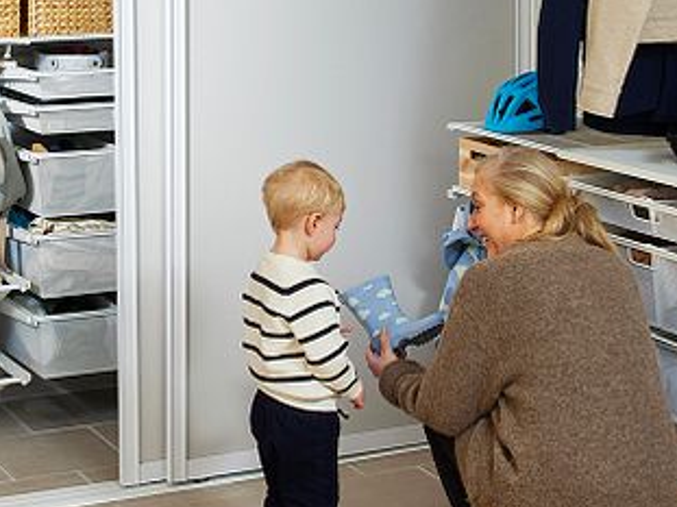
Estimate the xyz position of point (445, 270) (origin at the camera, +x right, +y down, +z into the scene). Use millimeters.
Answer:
(290, 47, 5215)

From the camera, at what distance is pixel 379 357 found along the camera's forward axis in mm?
3885

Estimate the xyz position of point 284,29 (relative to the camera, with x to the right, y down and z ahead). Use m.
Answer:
(-0.14, -0.57, 4.91)

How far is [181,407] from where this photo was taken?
491 centimetres

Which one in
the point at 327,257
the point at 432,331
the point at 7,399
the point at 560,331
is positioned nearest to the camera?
the point at 560,331

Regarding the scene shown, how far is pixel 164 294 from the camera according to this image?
16.0 ft

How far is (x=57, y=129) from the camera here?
5.59 m

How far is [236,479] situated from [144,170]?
2.73 feet

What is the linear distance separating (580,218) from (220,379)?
62.6 inches

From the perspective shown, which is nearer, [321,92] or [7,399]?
[321,92]

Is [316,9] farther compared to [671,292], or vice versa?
[316,9]

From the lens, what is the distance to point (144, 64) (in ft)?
15.6

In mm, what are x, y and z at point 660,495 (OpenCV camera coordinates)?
(603, 452, 3587)

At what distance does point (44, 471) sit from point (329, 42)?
138 centimetres

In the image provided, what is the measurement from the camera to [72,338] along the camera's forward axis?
5662 mm

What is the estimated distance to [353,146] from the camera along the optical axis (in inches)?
199

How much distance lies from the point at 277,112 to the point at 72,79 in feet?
3.09

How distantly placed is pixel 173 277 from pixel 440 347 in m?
1.38

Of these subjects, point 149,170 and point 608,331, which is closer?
point 608,331

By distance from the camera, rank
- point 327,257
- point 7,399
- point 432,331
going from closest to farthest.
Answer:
point 432,331
point 327,257
point 7,399

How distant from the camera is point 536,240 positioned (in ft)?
11.8

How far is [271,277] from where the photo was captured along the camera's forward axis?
3752 mm

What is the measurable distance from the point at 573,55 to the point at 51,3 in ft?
6.47
